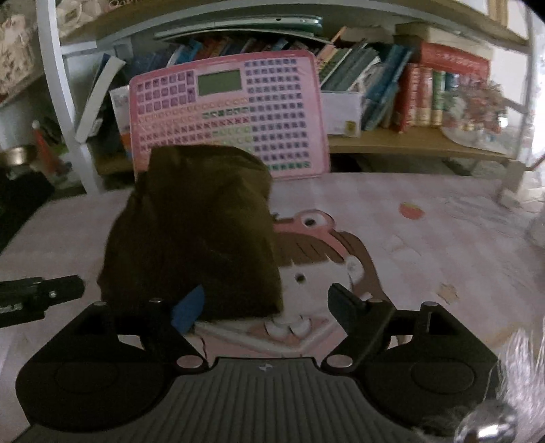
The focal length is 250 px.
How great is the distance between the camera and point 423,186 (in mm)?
350

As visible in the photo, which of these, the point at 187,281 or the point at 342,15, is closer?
the point at 187,281

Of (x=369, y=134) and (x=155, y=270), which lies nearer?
(x=155, y=270)

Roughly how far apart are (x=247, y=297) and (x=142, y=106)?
352mm

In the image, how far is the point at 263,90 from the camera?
0.352 meters

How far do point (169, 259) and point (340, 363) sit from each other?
0.183 meters

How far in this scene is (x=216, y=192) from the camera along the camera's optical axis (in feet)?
0.811

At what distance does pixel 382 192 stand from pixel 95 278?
15.99 inches

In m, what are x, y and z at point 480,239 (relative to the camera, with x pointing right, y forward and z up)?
(0.288, 0.247, -0.016)

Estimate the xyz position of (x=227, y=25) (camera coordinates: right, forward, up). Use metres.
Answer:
(-0.054, 0.291, 0.305)

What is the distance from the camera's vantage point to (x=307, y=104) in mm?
358

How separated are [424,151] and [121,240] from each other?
0.486 meters

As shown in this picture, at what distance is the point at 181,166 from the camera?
29.0 centimetres

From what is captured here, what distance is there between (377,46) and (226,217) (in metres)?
0.451

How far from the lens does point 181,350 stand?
6.1 centimetres

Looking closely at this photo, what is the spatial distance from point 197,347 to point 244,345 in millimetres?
40

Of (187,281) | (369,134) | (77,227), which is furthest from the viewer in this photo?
(369,134)

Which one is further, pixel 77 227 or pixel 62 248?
pixel 77 227

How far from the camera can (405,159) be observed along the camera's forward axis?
0.437 meters

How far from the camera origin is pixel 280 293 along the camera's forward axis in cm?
19.0

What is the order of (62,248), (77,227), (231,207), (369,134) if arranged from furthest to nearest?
1. (369,134)
2. (77,227)
3. (62,248)
4. (231,207)

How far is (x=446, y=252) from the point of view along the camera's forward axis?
0.790 ft

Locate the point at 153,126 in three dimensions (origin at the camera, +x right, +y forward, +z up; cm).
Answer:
(-17.6, 35.8, 16.1)
